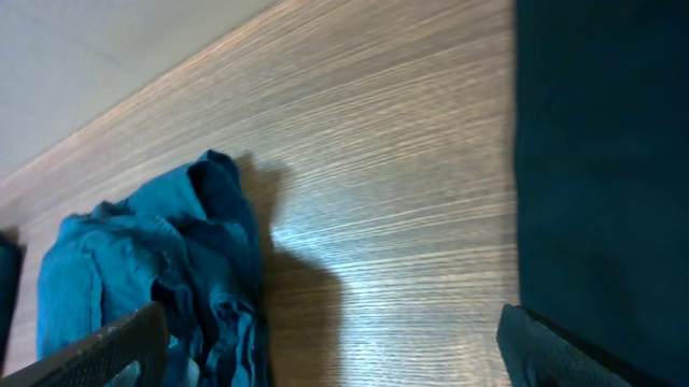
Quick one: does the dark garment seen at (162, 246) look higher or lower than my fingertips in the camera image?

The dark garment seen at (162, 246) is higher in the camera image.

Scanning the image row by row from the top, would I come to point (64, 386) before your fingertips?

No.

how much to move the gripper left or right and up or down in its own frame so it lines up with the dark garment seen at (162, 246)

Shift 12.2 cm left and 6.0 cm down.

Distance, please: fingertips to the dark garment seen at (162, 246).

That's about 18.5 cm.

